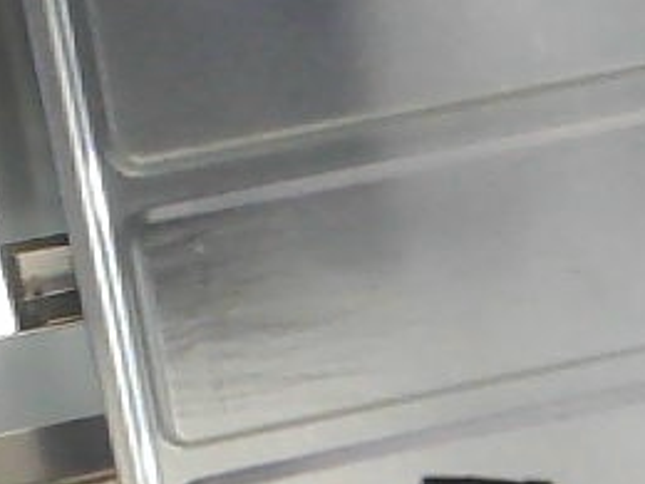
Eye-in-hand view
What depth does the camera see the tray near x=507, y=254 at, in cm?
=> Around 20.1 cm.
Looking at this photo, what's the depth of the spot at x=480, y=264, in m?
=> I'd estimate 0.200 m.
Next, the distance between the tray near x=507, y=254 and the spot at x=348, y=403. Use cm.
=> The distance is about 3.5 cm.
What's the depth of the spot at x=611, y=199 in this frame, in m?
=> Somewhere near 0.203 m.
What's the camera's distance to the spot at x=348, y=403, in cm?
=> 19.9 cm.
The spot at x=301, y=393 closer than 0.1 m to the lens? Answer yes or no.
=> no
